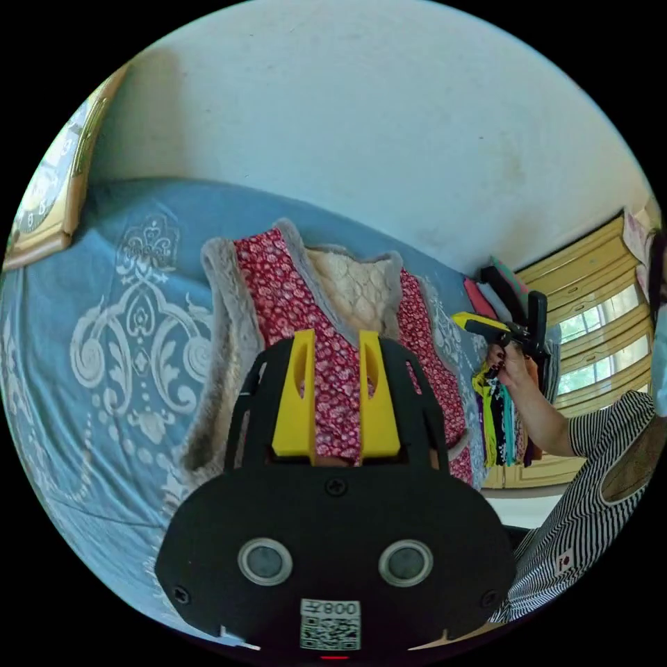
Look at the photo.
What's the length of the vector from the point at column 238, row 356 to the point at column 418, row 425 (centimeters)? About 19.6cm.
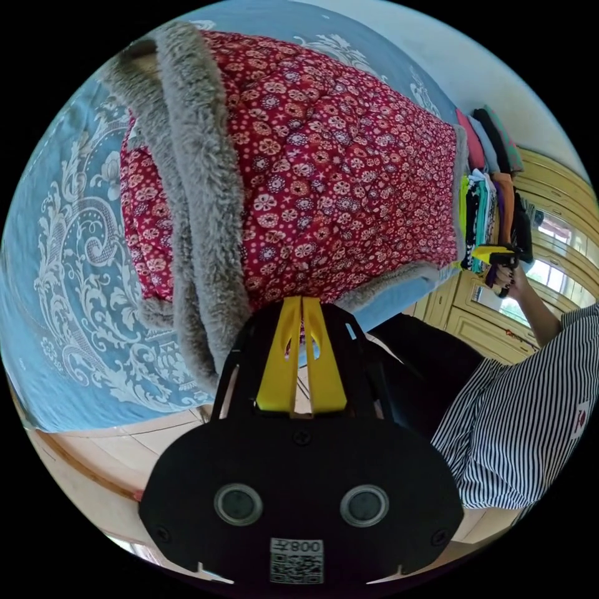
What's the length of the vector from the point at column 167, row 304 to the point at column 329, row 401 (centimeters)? About 12.3cm.
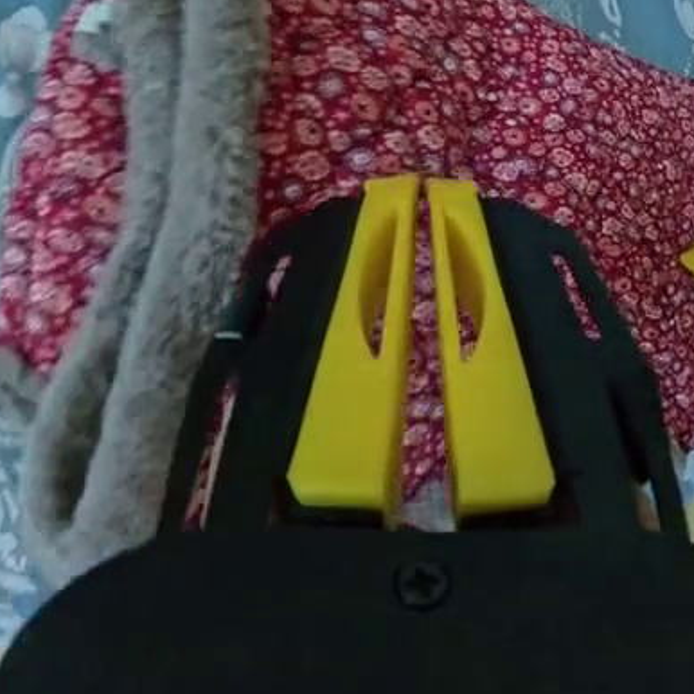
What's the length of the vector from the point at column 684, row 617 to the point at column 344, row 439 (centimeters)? About 5.1cm.
